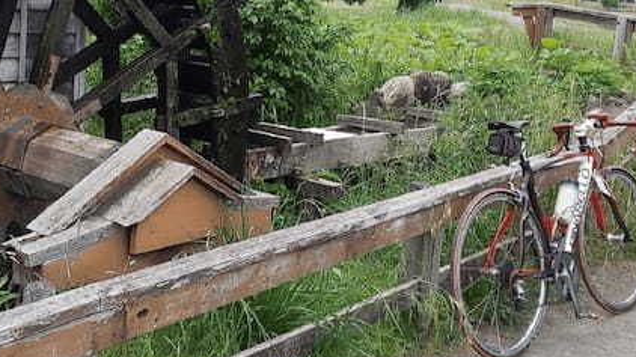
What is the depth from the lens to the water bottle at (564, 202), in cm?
410.5
